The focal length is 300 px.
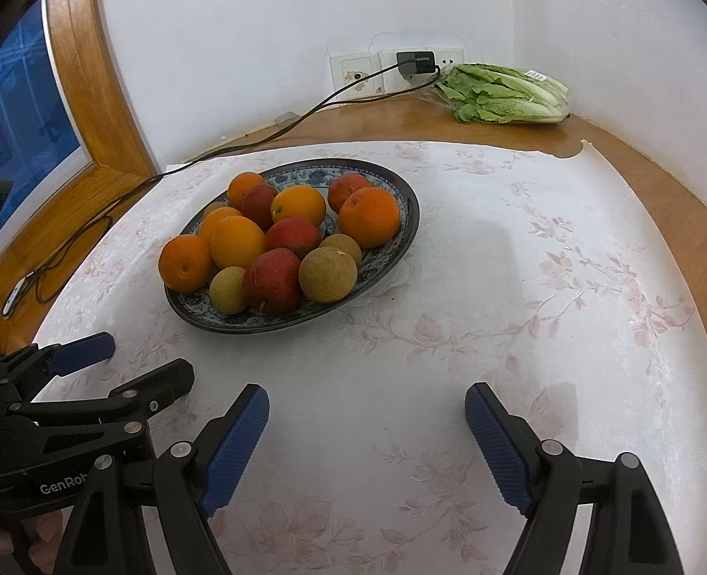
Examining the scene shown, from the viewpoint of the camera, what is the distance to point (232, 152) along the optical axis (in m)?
0.388

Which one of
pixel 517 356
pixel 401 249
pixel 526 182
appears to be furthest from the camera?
pixel 526 182

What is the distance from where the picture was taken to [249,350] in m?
0.150

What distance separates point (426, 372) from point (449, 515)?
6.4 centimetres

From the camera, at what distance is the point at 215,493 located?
0.060 meters

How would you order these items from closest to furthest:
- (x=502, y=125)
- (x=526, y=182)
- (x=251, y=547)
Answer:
(x=251, y=547), (x=526, y=182), (x=502, y=125)

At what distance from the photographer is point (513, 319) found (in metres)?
0.136

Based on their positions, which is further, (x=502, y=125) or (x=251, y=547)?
(x=502, y=125)

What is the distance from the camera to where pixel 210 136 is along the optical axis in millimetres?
420

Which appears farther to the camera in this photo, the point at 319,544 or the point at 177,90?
the point at 177,90

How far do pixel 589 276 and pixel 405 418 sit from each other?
0.465ft

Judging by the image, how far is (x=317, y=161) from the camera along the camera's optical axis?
0.246 meters

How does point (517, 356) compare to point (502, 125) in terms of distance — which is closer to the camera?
point (517, 356)

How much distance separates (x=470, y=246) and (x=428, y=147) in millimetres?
167

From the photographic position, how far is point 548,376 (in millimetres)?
113

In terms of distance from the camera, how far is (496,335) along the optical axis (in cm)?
13.3

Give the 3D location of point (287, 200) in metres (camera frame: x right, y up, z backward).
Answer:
(-0.040, 0.053, -0.175)

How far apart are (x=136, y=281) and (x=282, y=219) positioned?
15.4 centimetres

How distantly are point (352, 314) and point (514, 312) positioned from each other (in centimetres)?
8.5

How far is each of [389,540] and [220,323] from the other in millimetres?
128

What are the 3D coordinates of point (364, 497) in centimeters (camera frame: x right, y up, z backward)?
(0.3, -8.1, -9.6)

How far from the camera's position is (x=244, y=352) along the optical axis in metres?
0.150

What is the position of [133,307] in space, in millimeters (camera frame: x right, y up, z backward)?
(-174, -12, -191)
